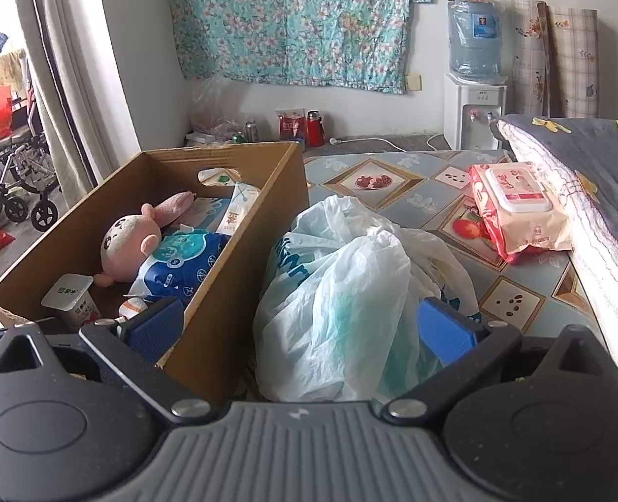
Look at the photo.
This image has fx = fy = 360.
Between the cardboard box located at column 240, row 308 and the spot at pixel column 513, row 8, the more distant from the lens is the spot at pixel column 513, row 8.
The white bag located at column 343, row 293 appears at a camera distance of 27.7 centimeters.
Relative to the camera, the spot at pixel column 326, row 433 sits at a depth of 5.5 centimeters.
